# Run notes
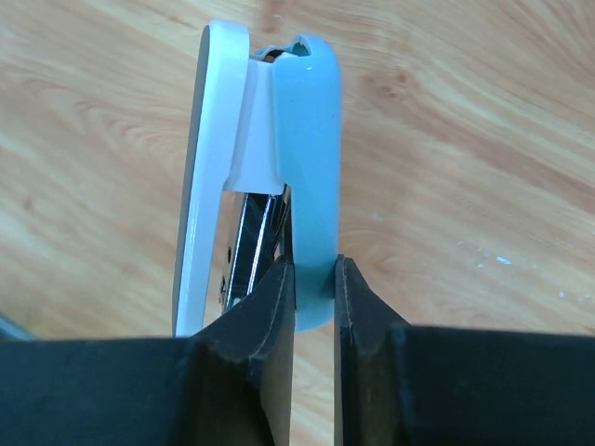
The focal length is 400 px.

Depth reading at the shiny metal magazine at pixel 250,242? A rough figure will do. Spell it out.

One hundred forty millimetres.

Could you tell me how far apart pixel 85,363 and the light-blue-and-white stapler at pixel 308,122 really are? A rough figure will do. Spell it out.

Ninety-seven millimetres.

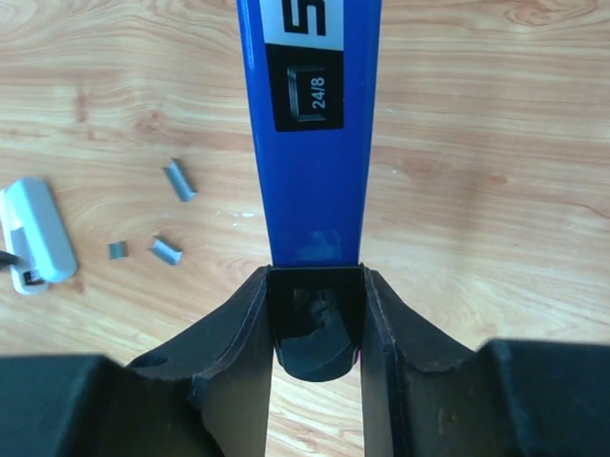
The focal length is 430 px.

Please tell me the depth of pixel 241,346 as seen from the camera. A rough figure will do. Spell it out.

Eighty-four millimetres.

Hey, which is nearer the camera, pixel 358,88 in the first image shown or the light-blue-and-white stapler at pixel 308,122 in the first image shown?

The light-blue-and-white stapler at pixel 308,122 in the first image shown.

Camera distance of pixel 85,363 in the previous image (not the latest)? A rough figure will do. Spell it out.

Thirty-four millimetres.

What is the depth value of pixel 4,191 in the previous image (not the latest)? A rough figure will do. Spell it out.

Two hundred ninety-eight millimetres.

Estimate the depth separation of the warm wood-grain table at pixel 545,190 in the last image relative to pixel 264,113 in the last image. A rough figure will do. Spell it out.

One hundred forty-four millimetres.

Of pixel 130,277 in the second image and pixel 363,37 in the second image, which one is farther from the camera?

Pixel 130,277 in the second image.

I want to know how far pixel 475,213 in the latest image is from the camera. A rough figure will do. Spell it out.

Two hundred fifty-eight millimetres.

